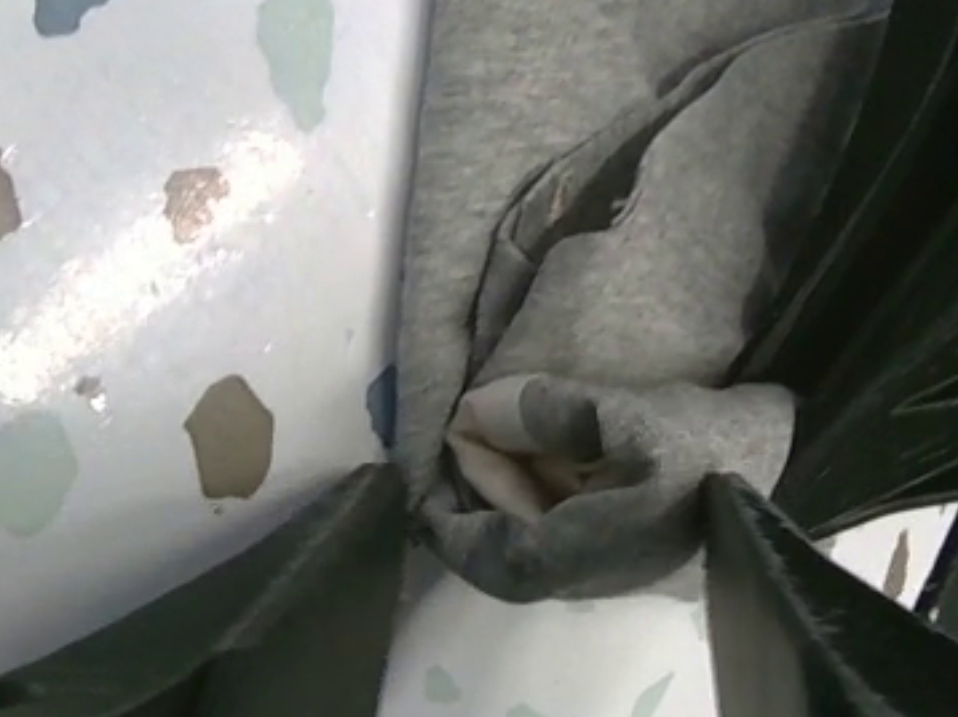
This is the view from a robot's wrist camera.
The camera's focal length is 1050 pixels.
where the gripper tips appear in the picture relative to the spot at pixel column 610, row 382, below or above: Below.
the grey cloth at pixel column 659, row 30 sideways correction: Right 1.8 centimeters.
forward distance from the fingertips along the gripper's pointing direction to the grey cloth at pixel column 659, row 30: 8.1 centimeters.
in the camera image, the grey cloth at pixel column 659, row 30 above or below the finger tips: Above.
